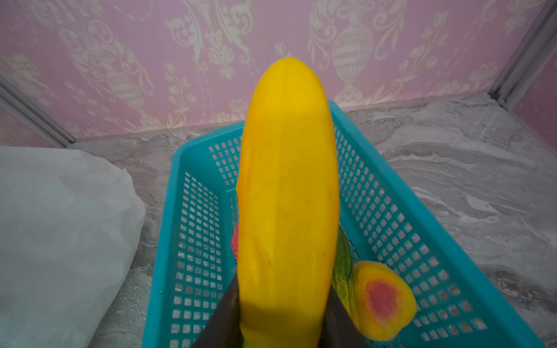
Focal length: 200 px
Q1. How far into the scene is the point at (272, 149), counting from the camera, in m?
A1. 0.083

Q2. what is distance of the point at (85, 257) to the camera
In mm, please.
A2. 251

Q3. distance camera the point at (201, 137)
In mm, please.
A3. 338

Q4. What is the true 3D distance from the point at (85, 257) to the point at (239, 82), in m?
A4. 0.420

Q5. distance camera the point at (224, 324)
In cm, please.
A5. 6.7

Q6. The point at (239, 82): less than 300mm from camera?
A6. no

